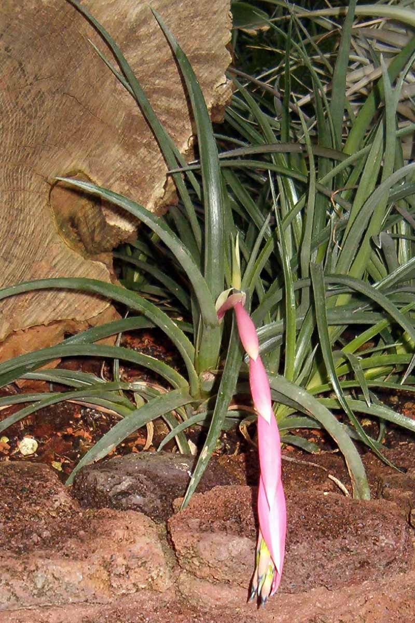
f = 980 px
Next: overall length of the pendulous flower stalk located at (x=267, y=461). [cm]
Approx. 18.6 cm.
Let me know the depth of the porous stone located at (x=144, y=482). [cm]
Approx. 77.9 cm.
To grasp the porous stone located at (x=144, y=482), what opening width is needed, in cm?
Approx. 5.1 cm.
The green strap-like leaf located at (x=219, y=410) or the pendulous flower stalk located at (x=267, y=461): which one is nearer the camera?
The pendulous flower stalk.
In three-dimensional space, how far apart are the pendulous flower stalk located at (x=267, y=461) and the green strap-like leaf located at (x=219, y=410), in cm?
Approx. 14.0 cm.
